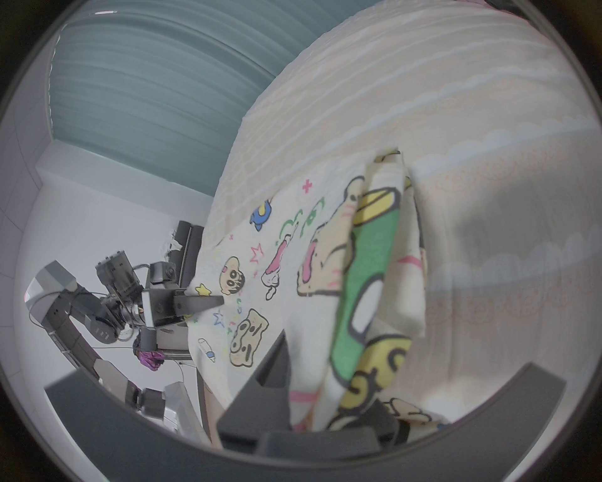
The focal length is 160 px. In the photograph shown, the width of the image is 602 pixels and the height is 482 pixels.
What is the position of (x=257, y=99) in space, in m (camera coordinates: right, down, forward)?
(-0.276, -0.925, 0.823)

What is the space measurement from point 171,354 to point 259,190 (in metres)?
2.136

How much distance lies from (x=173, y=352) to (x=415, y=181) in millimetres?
2355

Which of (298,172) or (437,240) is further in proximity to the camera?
(298,172)

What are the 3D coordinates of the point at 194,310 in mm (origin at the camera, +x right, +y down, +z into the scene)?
(-135, 88, 175)

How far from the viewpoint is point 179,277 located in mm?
1527

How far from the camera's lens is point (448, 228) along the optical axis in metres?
0.071

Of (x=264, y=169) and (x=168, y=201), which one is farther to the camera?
(x=168, y=201)

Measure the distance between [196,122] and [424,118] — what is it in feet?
5.690

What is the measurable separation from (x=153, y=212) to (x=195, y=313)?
6.932 ft

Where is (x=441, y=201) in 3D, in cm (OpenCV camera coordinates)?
(8.6, -2.5, 7.8)

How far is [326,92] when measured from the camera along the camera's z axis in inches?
8.44

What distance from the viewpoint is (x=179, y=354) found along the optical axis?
4.446ft

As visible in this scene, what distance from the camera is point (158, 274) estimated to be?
183 millimetres

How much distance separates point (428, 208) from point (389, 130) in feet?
0.273

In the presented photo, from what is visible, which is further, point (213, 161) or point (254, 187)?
point (213, 161)

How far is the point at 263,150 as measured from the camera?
1.119ft

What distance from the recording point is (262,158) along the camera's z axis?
0.327m

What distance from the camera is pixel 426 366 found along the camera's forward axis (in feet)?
0.189

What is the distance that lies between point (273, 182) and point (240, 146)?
0.517 metres

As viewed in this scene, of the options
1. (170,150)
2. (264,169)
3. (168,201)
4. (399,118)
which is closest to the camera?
(399,118)

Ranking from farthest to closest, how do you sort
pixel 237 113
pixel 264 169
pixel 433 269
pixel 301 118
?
pixel 237 113, pixel 264 169, pixel 301 118, pixel 433 269

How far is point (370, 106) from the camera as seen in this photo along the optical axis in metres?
0.137
